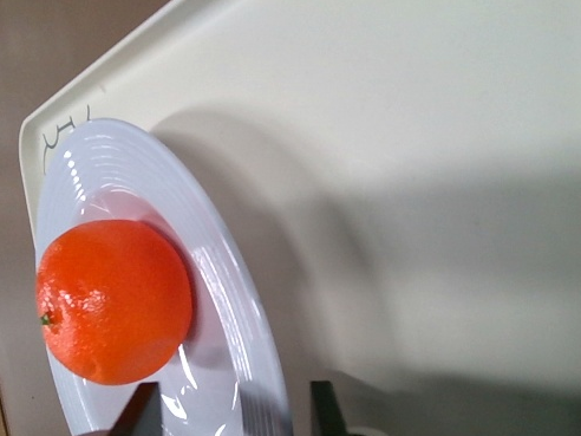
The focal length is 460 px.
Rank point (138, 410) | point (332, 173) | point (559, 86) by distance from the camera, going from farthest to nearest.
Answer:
point (332, 173) > point (138, 410) > point (559, 86)

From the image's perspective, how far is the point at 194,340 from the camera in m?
0.215

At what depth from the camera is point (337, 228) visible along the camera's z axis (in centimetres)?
15.4

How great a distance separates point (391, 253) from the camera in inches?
5.52

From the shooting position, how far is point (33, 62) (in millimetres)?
340

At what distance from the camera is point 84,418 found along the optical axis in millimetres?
288

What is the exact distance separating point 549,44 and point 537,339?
6.9 centimetres

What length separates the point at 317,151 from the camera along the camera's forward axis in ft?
0.510

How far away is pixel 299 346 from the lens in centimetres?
17.3

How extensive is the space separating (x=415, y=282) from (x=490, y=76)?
0.193 feet

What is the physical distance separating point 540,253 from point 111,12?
0.239m

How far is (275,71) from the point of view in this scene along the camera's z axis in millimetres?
164

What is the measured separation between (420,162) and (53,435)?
485 millimetres

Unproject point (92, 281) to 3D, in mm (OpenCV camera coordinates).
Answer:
(-80, 26, 180)

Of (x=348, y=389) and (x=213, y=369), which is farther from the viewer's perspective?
(x=213, y=369)

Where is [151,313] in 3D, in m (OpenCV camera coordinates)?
(-0.058, 0.040, 0.186)

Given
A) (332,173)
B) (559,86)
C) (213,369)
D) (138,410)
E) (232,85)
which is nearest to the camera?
(559,86)

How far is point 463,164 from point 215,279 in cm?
8.1

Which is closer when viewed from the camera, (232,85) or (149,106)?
(232,85)

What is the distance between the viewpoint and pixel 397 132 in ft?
0.439

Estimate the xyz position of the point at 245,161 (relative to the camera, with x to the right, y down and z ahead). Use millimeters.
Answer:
(-18, -22, 181)

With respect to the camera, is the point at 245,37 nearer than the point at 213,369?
Yes

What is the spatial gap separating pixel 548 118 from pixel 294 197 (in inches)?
3.26
